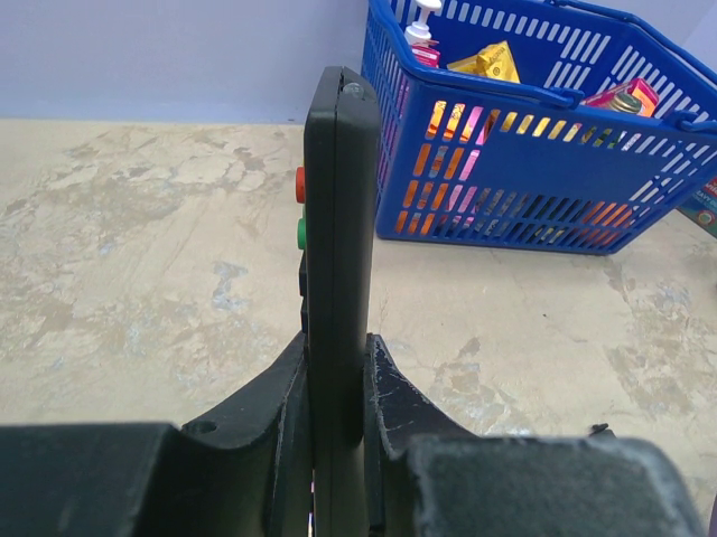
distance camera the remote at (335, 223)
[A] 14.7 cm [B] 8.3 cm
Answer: B
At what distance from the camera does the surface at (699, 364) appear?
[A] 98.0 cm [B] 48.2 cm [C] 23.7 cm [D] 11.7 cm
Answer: B
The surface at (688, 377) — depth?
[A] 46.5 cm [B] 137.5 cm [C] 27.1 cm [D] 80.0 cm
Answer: A
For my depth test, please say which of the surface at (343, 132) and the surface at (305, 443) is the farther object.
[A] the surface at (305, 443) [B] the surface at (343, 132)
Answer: A
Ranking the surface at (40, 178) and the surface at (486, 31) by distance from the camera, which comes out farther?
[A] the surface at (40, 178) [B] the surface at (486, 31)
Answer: B
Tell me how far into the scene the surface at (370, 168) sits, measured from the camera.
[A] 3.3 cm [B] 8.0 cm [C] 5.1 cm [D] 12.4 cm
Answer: B
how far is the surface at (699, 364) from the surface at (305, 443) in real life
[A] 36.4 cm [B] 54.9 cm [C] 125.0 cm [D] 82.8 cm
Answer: B
